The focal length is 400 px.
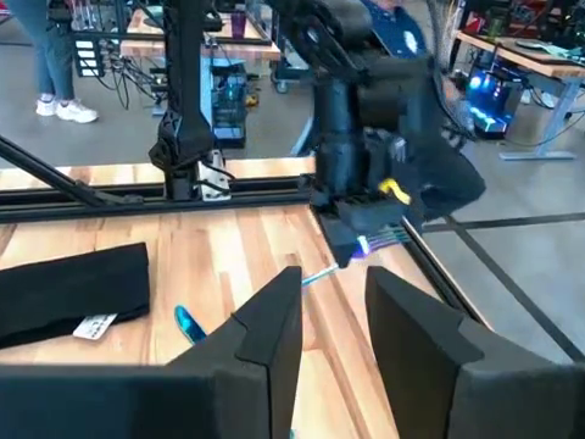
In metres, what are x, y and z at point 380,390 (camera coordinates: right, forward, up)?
(0.102, 0.453, -0.197)

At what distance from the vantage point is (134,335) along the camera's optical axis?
490 mm

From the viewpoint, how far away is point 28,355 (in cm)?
45.8

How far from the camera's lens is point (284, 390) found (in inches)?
2.76

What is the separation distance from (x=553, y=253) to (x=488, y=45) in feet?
6.227

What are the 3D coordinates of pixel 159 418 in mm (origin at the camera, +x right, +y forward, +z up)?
(-11, 34, -17)

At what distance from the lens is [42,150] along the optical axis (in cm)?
260.0

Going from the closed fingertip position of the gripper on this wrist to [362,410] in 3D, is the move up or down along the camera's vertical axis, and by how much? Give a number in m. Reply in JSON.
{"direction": "down", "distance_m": 0.192}

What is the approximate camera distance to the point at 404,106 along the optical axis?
0.338 meters

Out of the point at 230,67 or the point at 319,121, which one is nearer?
the point at 319,121

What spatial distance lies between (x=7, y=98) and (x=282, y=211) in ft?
11.792

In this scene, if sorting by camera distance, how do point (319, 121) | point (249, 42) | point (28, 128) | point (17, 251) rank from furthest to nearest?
point (28, 128) → point (249, 42) → point (17, 251) → point (319, 121)

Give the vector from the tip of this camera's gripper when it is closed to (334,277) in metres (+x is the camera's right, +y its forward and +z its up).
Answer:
(0.052, 0.496, -0.071)

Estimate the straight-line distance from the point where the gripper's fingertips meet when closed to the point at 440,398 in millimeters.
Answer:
48

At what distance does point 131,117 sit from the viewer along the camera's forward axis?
3144mm

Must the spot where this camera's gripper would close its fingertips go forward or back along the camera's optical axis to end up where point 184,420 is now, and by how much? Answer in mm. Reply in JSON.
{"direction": "back", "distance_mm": 75}

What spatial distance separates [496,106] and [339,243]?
3509 millimetres

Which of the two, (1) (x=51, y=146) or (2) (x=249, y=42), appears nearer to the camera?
(2) (x=249, y=42)

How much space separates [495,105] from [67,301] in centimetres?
366.0

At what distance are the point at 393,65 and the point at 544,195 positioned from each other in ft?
9.335

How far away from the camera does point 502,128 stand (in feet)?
11.104

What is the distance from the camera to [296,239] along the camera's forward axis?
67.4 centimetres

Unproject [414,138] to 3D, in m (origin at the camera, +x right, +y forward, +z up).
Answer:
(0.108, 0.344, 0.071)

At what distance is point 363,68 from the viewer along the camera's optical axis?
35.0 centimetres

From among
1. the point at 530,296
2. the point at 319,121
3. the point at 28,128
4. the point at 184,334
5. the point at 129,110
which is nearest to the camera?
the point at 319,121

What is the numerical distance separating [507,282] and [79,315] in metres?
1.955

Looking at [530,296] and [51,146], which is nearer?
[530,296]
